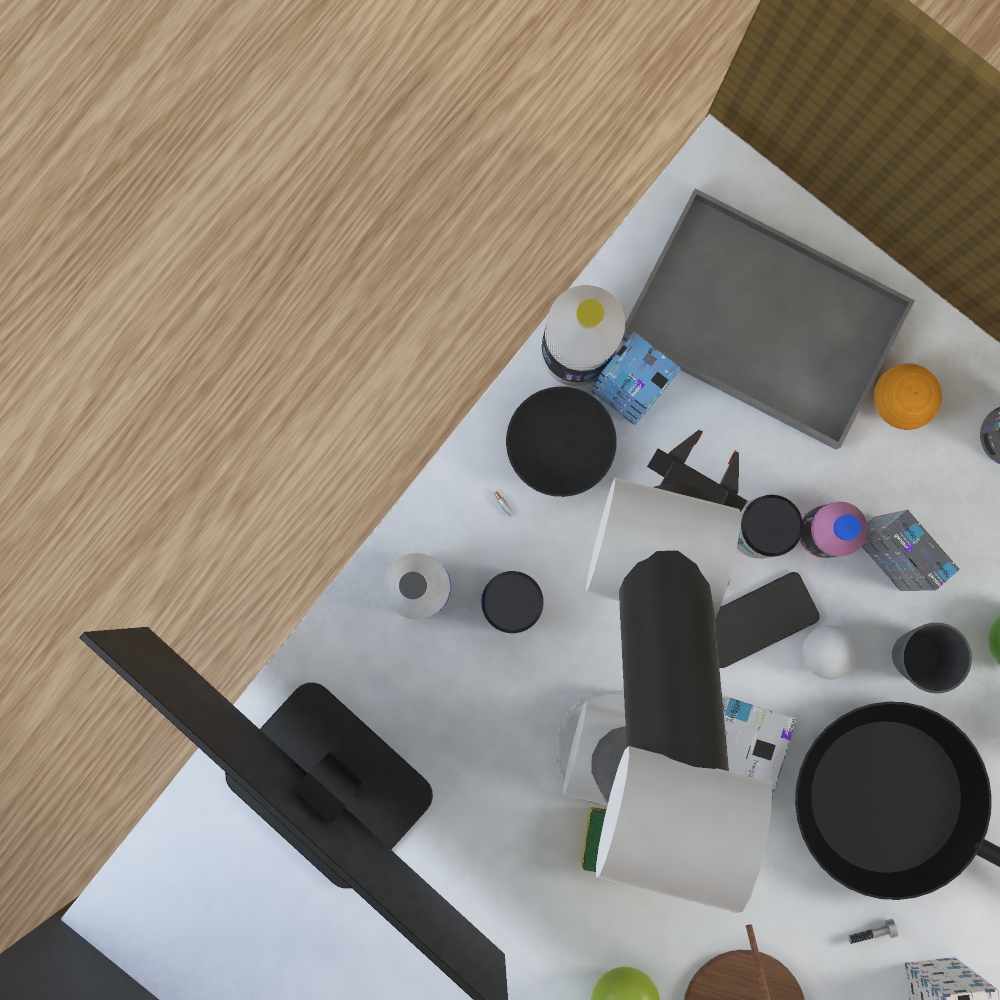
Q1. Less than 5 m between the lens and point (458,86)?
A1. Yep

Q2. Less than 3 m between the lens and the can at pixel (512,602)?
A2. Yep

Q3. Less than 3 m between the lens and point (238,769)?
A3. Yep

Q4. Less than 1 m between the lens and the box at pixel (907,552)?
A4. Nope

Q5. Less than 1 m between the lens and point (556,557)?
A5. Nope

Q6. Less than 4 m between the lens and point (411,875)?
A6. Yep

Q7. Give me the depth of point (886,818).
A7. 2.29 m

